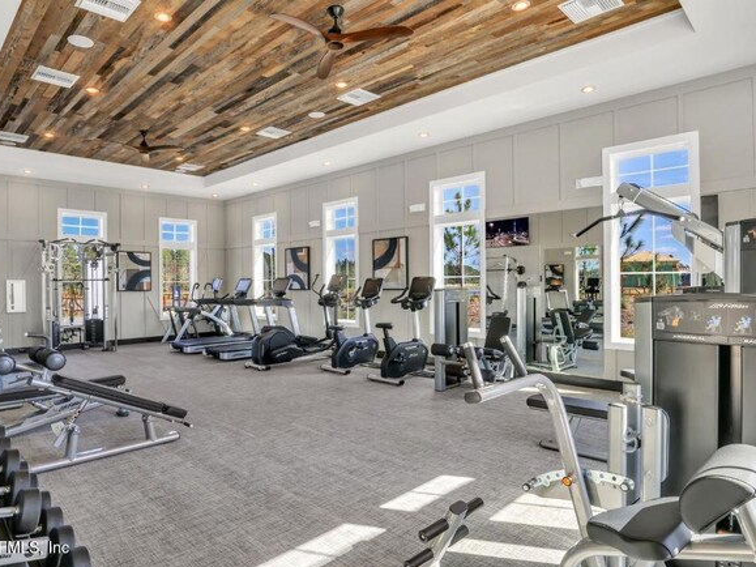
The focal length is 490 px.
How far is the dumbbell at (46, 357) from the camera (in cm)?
365.8
